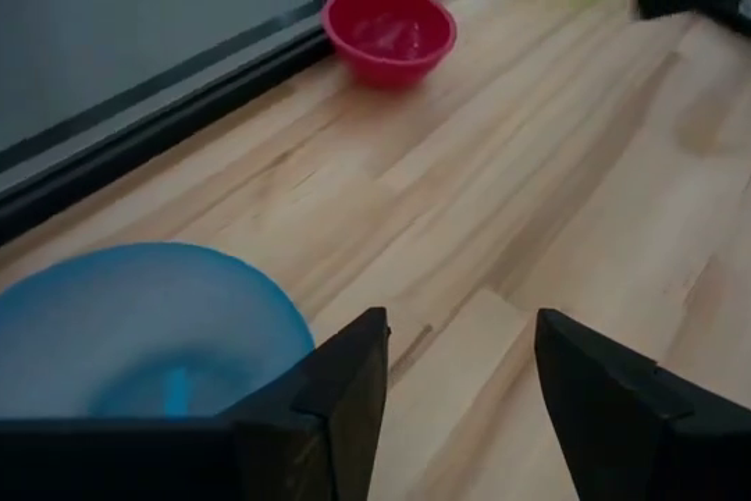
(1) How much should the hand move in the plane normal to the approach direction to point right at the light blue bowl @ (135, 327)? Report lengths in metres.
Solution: Left: 0.194 metres, down: 0.081 metres.
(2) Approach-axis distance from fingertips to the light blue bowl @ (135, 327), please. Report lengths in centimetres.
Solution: 14.8 centimetres.
